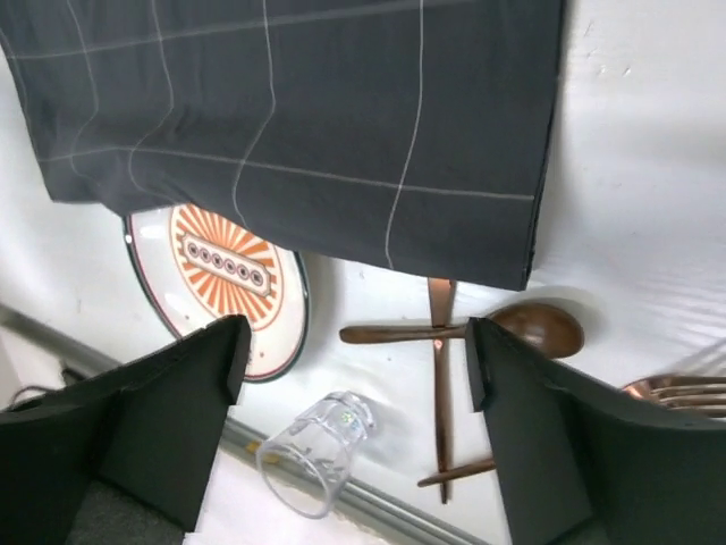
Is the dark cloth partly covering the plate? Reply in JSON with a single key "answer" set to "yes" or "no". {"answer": "yes"}
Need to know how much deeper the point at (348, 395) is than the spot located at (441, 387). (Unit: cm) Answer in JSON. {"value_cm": 5.3}
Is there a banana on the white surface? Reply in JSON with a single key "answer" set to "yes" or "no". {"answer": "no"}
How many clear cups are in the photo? There is one clear cup.
